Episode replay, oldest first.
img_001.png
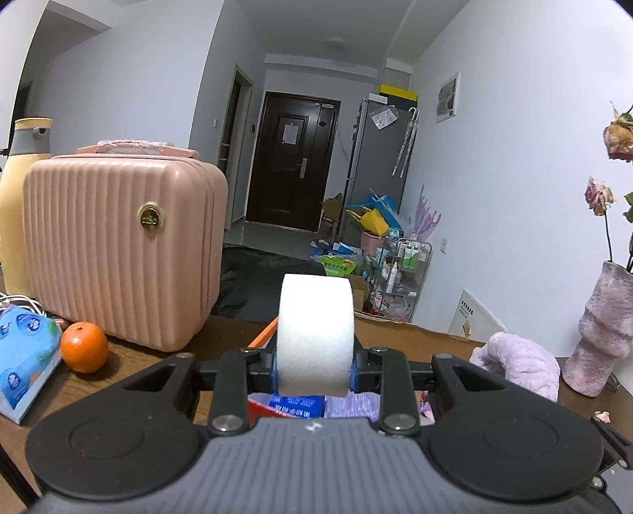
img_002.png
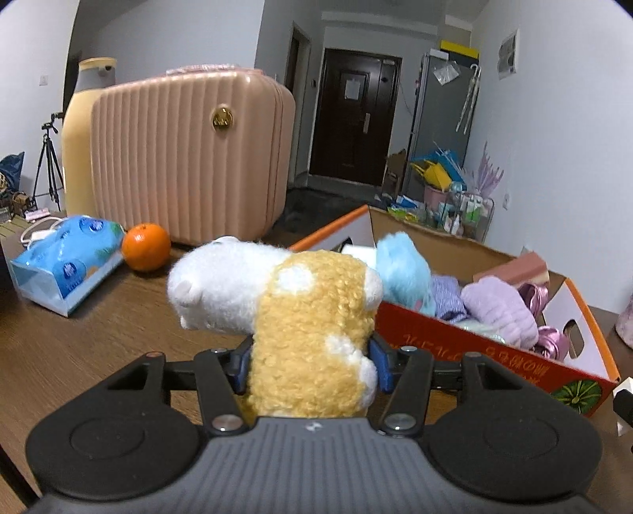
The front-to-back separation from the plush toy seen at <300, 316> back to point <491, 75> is 64.0 inches.
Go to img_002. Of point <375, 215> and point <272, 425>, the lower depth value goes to point <272, 425>.
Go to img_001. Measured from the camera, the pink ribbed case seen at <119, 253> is 11.0 inches away.
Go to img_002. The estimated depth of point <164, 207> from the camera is 14.0 inches.
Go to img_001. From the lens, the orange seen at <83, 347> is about 9.6 inches away.
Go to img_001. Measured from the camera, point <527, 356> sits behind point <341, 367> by 1.1 inches.
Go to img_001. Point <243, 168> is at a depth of 159.5 inches.
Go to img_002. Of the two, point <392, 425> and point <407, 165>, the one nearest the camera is point <392, 425>.
